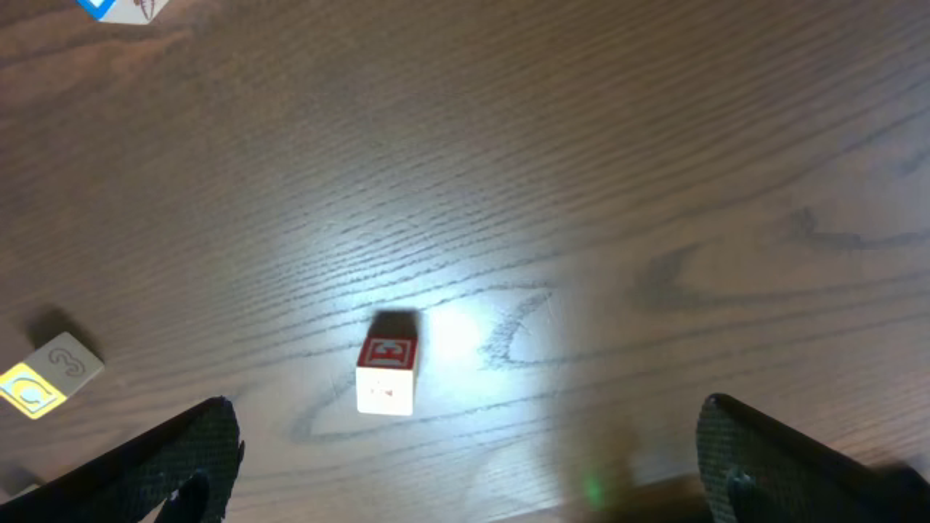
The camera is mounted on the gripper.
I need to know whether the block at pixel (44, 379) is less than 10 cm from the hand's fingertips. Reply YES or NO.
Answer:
NO
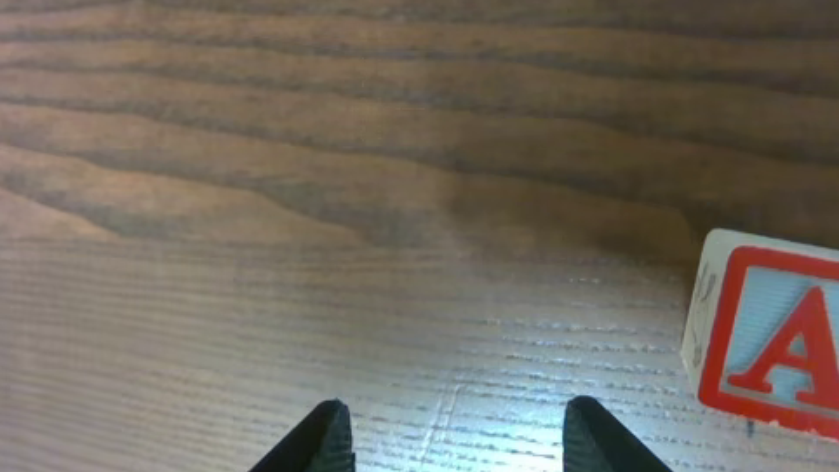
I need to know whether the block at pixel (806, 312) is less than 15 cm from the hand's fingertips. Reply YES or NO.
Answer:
YES
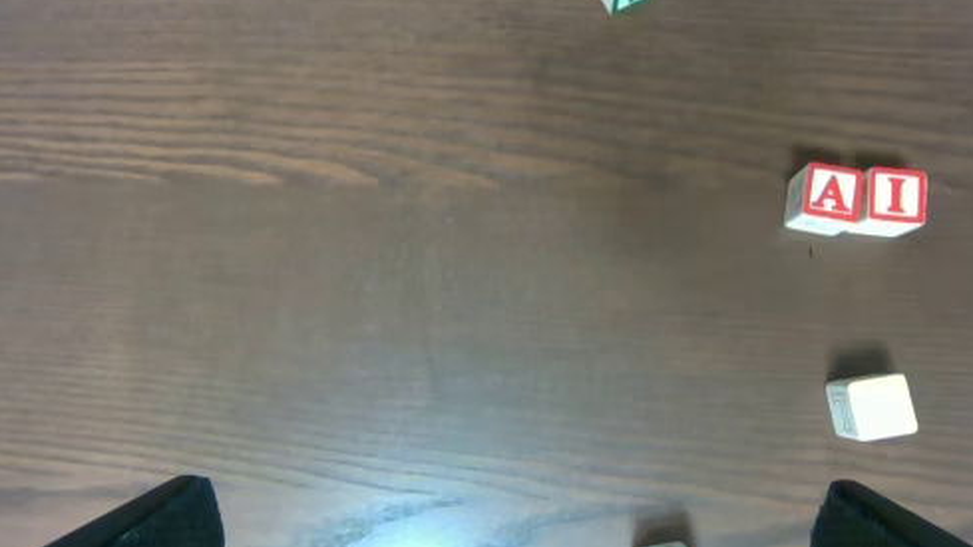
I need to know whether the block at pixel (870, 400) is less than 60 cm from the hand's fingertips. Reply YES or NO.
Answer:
YES
